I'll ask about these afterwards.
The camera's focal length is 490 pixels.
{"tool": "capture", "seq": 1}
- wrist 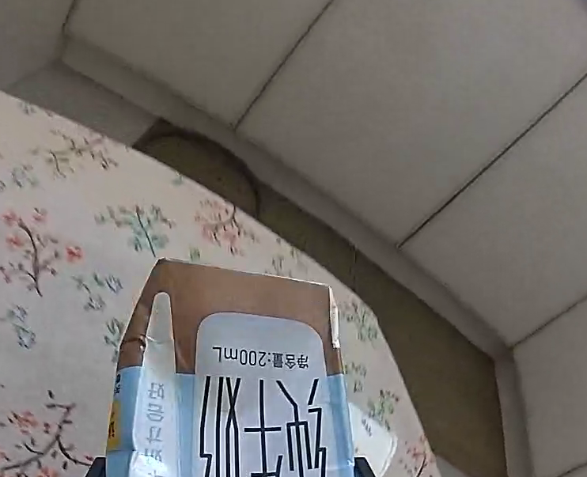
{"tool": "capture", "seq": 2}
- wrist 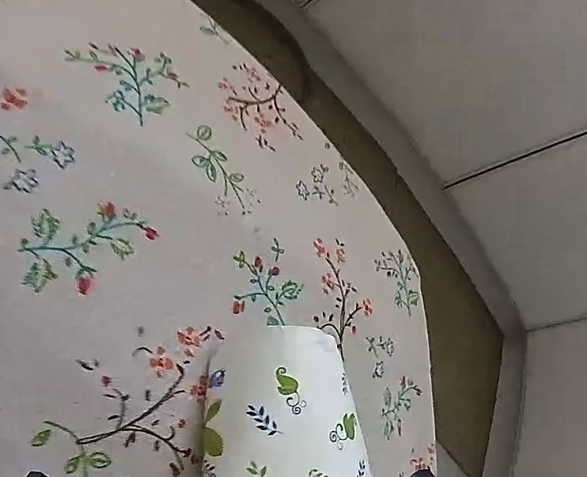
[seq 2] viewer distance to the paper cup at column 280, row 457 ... 15.6cm
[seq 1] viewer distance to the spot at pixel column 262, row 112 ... 87.6cm
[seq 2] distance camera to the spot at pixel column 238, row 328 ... 19.5cm
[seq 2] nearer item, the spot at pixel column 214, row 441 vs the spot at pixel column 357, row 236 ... The spot at pixel column 214, row 441
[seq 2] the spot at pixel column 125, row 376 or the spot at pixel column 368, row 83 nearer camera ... The spot at pixel column 125, row 376
